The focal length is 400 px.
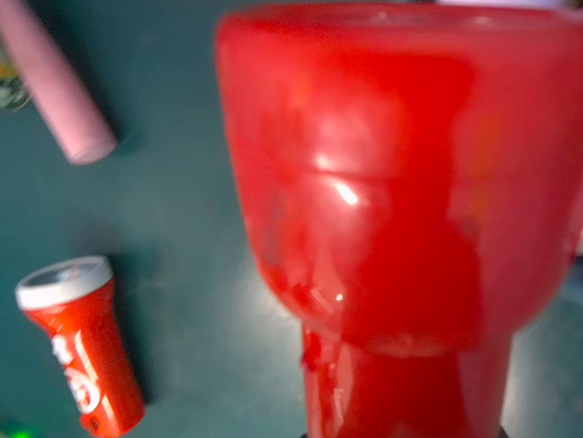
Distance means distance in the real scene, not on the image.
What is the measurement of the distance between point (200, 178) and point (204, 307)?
0.270ft

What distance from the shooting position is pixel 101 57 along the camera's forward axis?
286 mm

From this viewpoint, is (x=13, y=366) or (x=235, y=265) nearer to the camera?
(x=235, y=265)

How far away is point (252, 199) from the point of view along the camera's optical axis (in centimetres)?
6.1

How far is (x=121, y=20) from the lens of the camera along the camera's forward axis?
0.895 ft

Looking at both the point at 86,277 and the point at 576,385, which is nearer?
the point at 576,385

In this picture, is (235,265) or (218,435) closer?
(235,265)

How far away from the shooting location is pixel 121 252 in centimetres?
31.4

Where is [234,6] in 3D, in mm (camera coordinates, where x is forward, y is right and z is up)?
(237, -28, 108)

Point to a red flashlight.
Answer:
[403,161]

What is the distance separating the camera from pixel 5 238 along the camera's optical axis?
365 millimetres

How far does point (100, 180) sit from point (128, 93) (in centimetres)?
6.1

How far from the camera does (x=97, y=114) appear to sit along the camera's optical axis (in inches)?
10.77

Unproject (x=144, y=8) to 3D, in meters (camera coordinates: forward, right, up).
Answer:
(0.264, -0.081, 0.113)

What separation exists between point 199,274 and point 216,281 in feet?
0.04

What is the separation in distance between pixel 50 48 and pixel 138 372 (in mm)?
209

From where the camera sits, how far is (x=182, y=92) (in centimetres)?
26.4

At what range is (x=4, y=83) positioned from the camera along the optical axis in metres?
0.29
